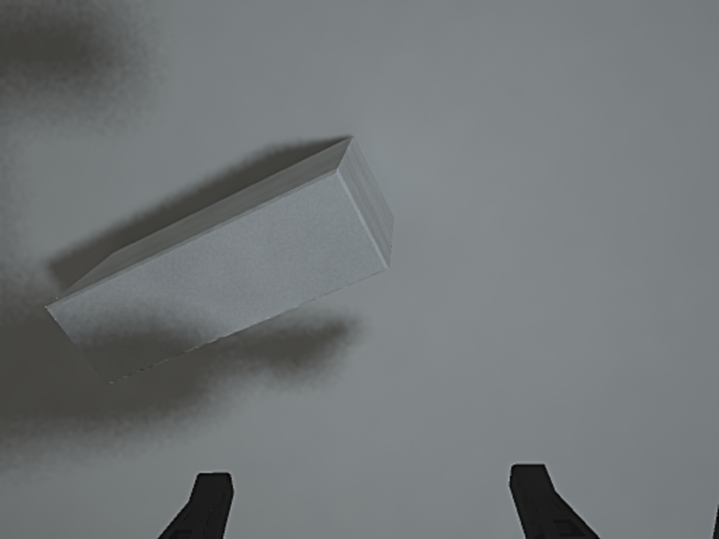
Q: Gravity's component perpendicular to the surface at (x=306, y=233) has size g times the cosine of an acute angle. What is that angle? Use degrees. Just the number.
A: 0
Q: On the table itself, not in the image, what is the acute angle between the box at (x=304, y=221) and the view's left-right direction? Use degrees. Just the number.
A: 26
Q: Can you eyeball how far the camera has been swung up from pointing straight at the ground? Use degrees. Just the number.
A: 25
